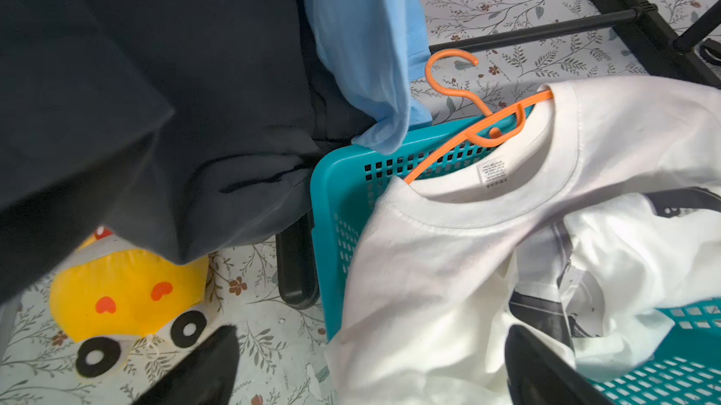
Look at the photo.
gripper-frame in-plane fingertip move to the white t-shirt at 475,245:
Right 70 mm, then down 43 mm.
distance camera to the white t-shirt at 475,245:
204 mm.
